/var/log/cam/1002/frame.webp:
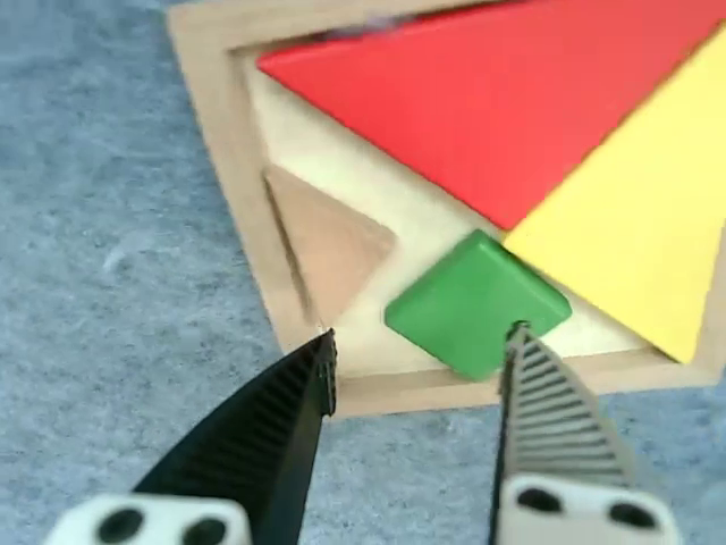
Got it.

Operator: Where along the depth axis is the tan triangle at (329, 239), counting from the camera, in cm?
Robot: 13.0
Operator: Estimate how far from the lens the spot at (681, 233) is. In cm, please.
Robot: 11.9
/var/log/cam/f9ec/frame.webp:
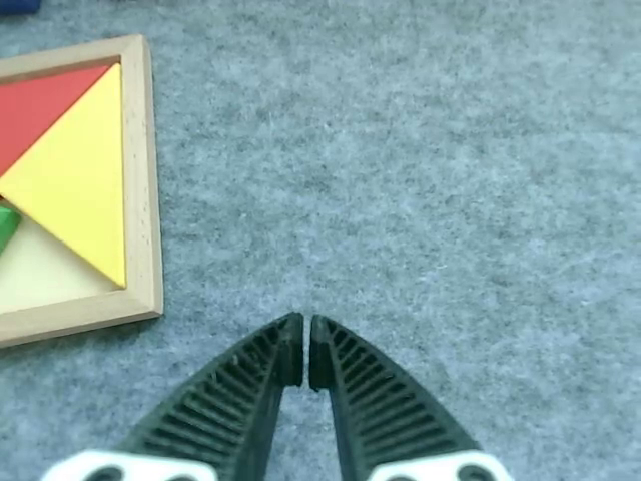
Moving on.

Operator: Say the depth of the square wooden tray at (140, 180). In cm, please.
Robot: 16.9
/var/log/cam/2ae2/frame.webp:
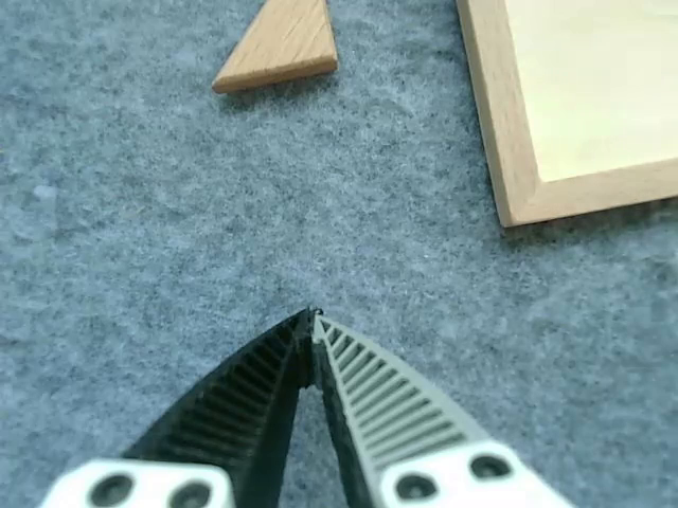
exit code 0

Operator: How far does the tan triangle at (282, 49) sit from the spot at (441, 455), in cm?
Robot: 10.5
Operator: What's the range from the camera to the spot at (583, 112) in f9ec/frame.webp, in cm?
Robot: 17.6
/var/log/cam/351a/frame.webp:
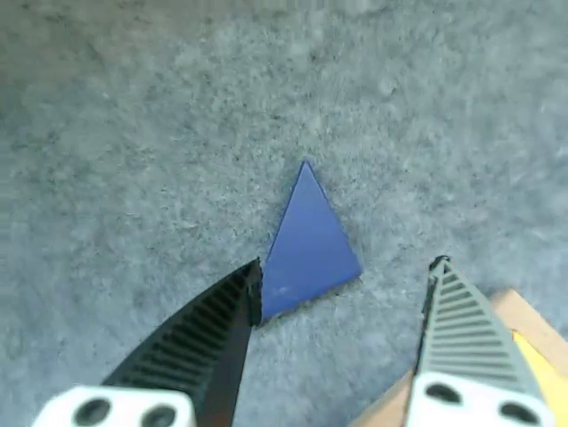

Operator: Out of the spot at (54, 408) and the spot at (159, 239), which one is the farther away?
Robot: spot at (159, 239)
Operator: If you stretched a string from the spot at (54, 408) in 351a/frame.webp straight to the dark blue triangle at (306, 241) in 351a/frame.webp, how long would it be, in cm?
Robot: 9.6
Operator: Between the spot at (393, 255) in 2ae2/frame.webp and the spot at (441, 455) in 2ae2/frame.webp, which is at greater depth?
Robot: spot at (393, 255) in 2ae2/frame.webp
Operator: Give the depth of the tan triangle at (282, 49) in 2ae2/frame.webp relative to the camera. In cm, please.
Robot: 12.7
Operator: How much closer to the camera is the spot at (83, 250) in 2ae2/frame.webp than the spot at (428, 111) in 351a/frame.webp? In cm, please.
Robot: 2.4
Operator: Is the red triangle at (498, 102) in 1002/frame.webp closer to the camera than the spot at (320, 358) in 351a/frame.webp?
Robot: yep
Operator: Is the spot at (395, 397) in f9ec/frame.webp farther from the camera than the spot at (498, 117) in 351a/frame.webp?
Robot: nope
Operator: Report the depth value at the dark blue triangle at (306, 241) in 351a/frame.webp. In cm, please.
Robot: 15.0
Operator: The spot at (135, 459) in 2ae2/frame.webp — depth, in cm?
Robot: 7.9
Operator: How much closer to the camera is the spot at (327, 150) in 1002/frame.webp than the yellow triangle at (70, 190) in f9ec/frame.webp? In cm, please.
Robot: 4.5
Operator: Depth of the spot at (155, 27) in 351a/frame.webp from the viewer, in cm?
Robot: 17.3
